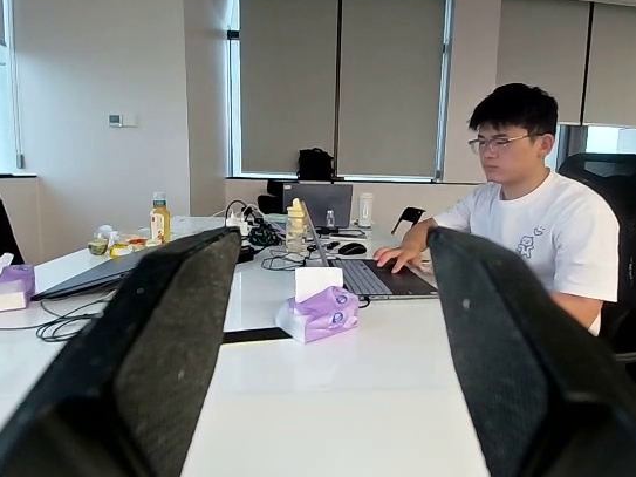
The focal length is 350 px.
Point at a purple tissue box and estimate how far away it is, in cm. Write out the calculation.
Pixel: (8, 292)
Endpoints: (4, 267), (8, 310)
Size in the image = sqrt((8 - 4)**2 + (310 - 267)**2) = 43 px
Physical size ~ 8.5 cm
Distance = focal length * physical size / size in the image = 350 * 8.5 / 43 = 69.2 cm
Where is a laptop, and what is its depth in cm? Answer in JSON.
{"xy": [370, 283], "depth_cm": 87.1}
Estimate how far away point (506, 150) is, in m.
0.861
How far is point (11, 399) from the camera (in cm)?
41.0
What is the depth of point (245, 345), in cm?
56.1
